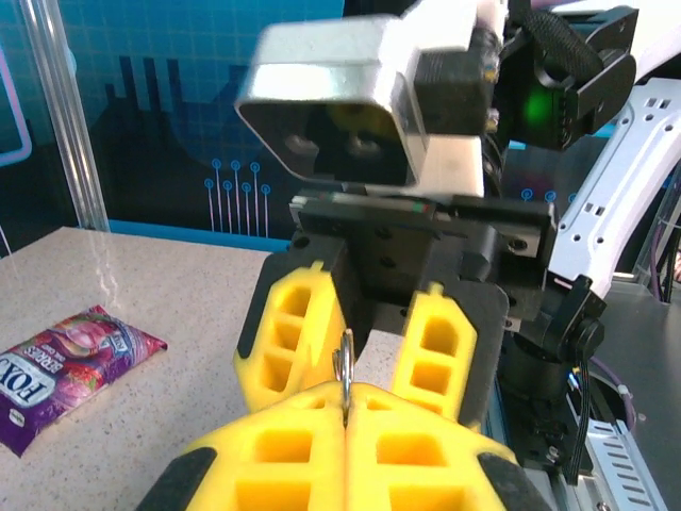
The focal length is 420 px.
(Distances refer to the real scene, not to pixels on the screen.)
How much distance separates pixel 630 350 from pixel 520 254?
0.506 metres

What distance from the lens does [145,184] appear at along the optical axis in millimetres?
794

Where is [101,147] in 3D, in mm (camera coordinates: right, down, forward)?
(-449, -202, 772)

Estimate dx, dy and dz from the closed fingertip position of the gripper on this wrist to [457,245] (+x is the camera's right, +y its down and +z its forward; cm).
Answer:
(3.5, -3.7, 3.4)

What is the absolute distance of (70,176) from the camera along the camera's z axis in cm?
76.9

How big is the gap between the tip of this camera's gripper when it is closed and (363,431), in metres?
0.024

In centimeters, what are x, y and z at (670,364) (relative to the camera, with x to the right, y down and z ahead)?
(40.5, 13.5, 50.3)

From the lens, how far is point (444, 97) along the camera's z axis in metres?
0.091

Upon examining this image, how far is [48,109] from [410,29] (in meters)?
0.842

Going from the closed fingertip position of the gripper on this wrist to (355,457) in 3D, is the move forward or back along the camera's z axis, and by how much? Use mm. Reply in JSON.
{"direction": "back", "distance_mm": 30}

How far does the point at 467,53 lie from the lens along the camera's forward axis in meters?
0.089

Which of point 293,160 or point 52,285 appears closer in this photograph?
point 293,160

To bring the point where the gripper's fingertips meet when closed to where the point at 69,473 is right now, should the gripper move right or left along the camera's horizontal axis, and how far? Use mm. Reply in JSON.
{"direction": "left", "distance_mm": 233}

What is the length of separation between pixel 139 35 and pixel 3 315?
1.544 ft

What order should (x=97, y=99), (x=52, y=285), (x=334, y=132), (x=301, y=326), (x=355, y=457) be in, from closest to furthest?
(x=355, y=457) → (x=334, y=132) → (x=301, y=326) → (x=52, y=285) → (x=97, y=99)

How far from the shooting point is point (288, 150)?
0.111m

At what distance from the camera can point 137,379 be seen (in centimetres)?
44.7

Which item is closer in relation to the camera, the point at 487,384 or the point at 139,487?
the point at 487,384

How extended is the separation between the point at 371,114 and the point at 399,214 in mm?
57

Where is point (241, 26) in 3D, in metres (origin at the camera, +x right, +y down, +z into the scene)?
(-0.154, -0.354, 0.636)

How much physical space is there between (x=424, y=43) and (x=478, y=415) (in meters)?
0.091

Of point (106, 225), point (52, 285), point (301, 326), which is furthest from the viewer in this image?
point (106, 225)

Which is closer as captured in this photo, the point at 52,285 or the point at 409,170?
the point at 409,170

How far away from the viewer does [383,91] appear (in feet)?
0.276

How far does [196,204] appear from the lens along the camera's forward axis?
79.4cm

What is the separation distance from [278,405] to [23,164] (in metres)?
0.816

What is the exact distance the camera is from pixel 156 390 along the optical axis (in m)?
0.437
